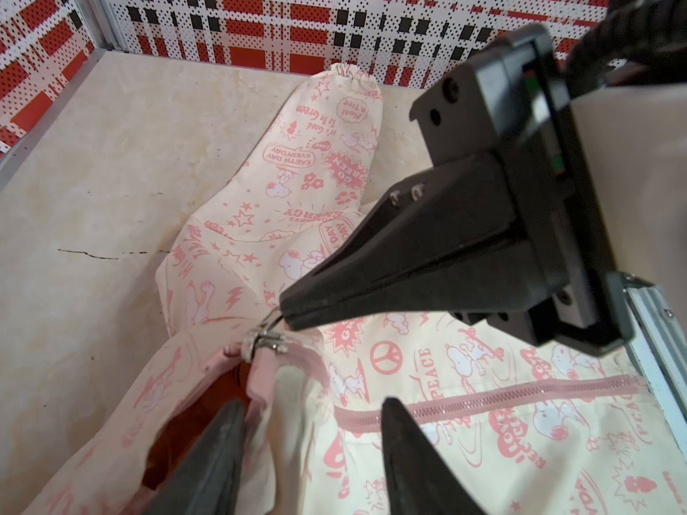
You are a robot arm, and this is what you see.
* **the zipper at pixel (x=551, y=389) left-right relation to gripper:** Right
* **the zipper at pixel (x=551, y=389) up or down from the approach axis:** Down
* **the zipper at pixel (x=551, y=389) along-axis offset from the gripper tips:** 13.3 centimeters
